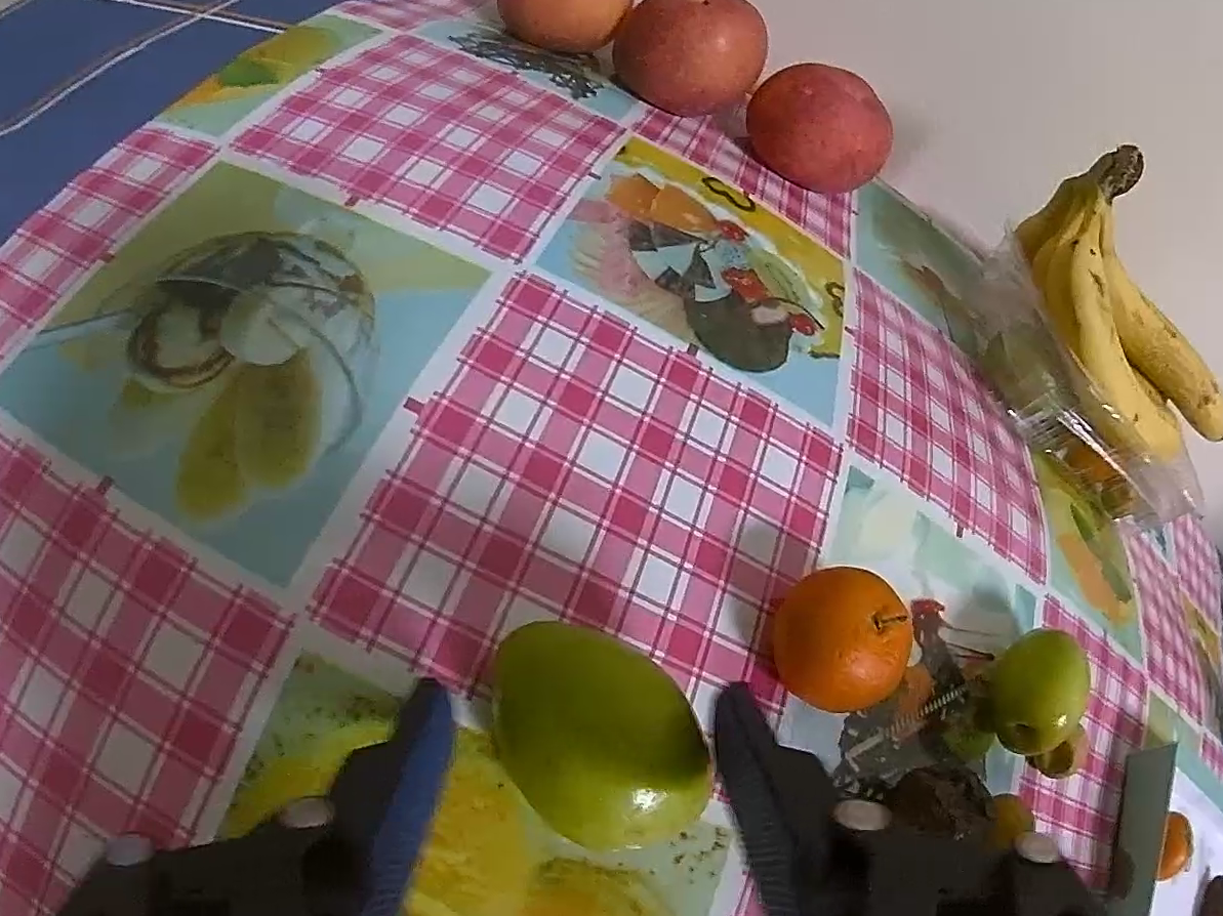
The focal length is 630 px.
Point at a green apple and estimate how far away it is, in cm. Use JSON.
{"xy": [598, 734], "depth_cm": 10.9}
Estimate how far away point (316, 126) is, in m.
0.181
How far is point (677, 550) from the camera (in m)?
0.165
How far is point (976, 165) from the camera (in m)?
0.289
